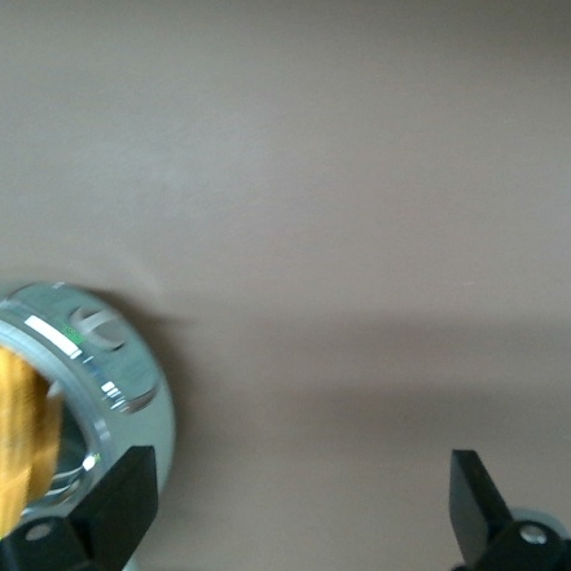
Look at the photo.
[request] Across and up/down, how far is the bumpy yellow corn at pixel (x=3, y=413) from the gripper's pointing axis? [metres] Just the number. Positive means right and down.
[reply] (-0.231, 0.059)
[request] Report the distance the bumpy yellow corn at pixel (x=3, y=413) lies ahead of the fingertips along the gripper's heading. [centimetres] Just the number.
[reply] 19.0
